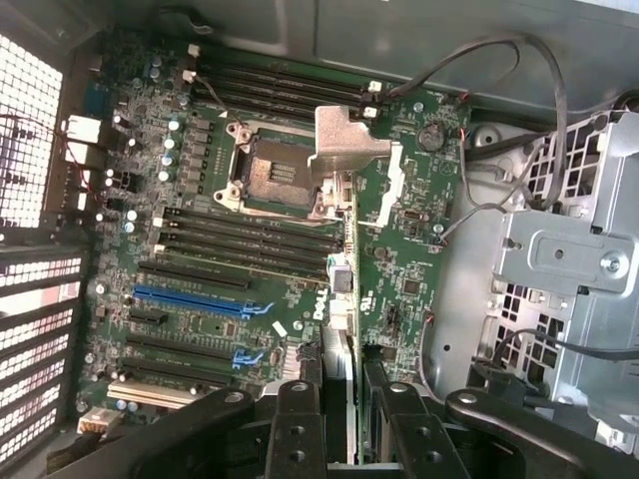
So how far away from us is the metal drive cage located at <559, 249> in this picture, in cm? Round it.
Around 25 cm.
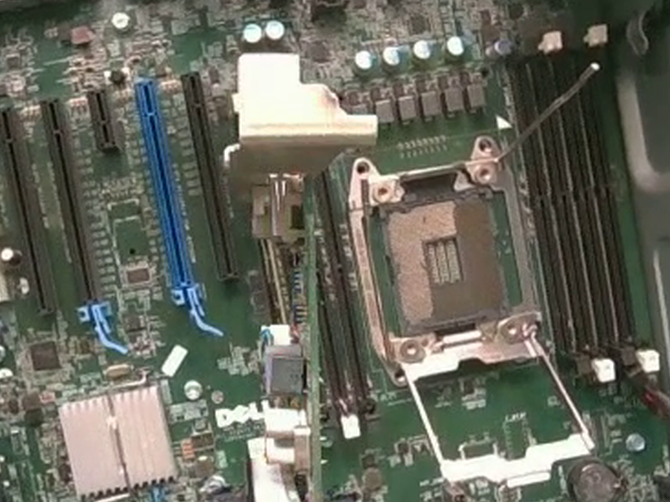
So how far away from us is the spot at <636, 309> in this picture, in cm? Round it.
Around 35 cm.
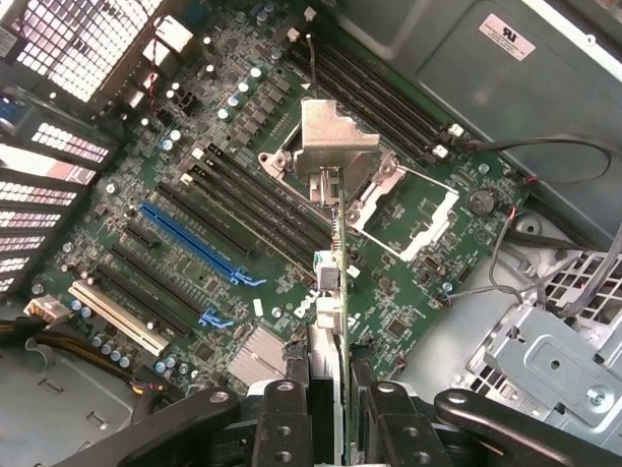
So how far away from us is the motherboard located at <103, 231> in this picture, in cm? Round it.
Around 32 cm.
